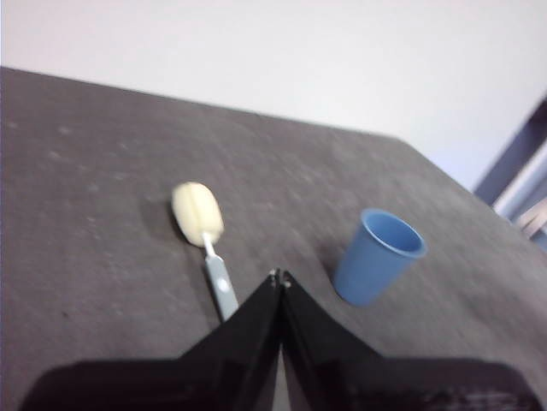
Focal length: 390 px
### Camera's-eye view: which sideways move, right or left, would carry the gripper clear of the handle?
right

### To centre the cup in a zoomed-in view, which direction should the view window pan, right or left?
right

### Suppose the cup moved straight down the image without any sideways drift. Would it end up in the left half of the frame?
no

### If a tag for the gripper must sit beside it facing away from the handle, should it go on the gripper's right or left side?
right

